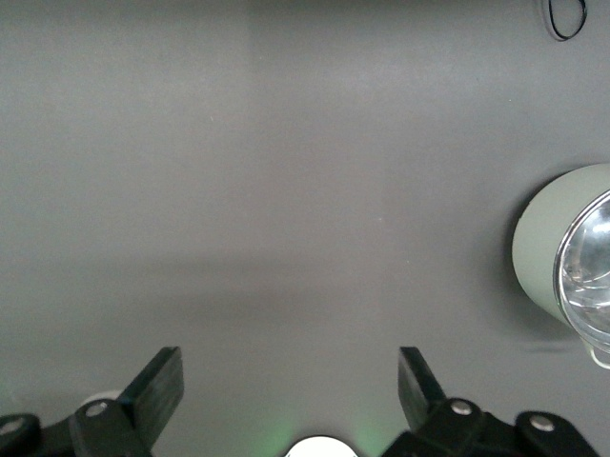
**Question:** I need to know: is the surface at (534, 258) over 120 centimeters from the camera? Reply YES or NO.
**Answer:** NO

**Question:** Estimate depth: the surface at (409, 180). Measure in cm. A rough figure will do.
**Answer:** Around 58 centimeters

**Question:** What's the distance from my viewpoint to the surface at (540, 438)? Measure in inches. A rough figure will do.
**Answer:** Around 4 inches

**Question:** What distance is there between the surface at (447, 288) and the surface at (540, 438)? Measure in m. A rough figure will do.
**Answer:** Around 0.56 meters

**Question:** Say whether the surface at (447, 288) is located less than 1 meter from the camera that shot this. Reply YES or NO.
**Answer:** YES

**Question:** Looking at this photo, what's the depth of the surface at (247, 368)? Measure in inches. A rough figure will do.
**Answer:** Around 26 inches

